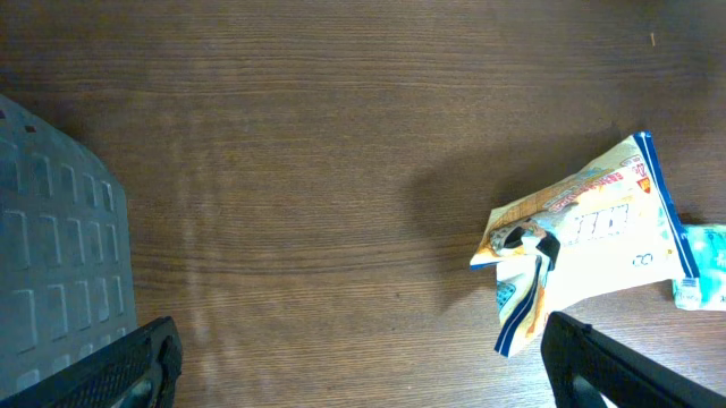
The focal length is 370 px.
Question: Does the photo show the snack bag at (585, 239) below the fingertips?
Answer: No.

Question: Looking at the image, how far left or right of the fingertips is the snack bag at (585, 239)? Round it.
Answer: Right by 7 inches.

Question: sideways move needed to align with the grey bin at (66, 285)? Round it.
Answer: Left by 7 inches.

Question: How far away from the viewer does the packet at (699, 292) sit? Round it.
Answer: 13 inches.

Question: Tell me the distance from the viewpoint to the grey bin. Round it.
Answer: 8 inches.

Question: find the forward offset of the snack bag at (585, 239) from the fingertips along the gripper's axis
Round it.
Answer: 7 inches.

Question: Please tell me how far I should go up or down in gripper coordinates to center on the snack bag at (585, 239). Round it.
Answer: Down by 3 inches.

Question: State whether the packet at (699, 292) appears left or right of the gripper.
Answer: Right.

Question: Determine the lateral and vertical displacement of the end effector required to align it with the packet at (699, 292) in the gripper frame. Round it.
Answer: Right by 12 inches, down by 6 inches.

